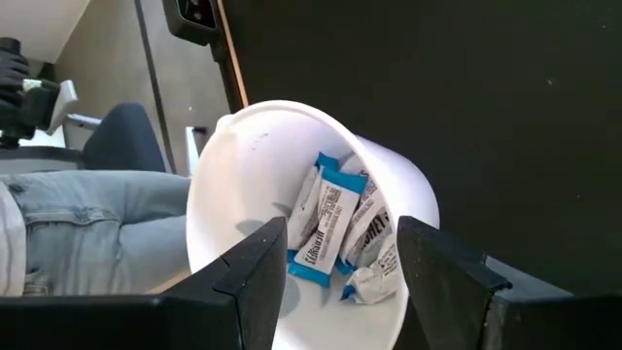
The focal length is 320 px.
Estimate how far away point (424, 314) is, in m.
0.09
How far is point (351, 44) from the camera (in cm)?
26.1
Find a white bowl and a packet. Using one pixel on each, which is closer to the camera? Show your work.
White bowl: at (266, 142), depth ≈ 19.7 cm
Packet: at (312, 265), depth ≈ 22.3 cm
Comparison: 19.7 < 22.3
Closer: white bowl
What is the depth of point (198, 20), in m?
0.33
